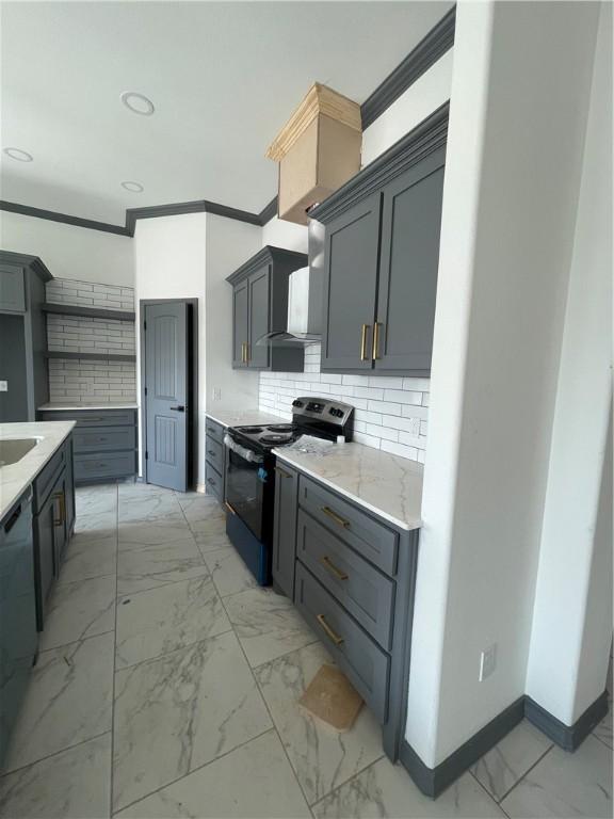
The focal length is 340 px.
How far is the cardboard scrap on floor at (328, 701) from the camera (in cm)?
143.7
